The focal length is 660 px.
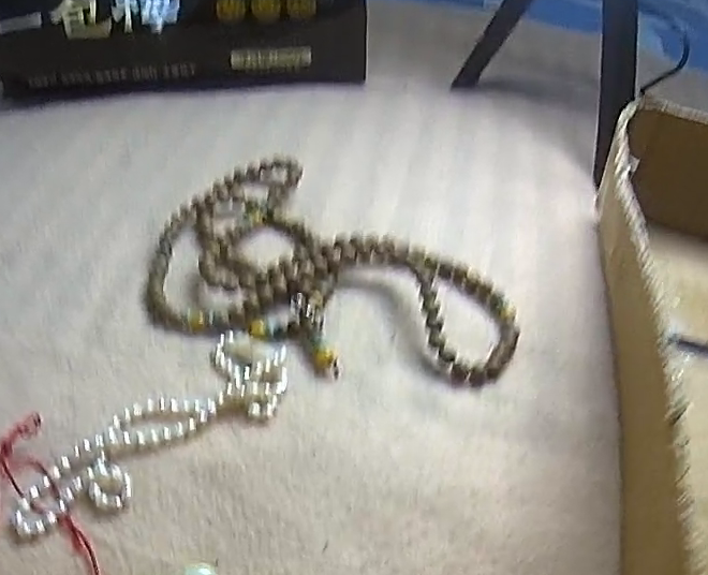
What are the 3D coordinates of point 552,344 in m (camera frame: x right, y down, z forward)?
(0.079, 0.019, 0.252)

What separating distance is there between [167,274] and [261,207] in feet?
0.18

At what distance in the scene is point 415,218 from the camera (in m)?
0.30

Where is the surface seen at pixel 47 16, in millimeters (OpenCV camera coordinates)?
(-168, -173, 345)

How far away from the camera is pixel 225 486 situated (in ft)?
0.65

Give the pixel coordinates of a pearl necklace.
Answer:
(138,438)

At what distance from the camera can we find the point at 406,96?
1.280ft

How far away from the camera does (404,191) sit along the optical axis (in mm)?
317

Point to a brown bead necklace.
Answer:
(330, 266)

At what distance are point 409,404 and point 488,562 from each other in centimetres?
6.2

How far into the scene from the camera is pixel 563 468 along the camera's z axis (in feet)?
0.69

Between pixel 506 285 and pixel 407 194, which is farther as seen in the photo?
pixel 407 194

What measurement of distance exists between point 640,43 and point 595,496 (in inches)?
19.28

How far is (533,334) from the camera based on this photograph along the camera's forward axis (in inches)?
10.03

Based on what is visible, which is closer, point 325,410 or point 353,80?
point 325,410

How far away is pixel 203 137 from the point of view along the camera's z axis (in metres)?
0.35

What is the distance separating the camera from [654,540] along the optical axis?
0.15 meters

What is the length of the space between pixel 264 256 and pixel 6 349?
0.369ft

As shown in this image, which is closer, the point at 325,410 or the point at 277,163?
the point at 325,410
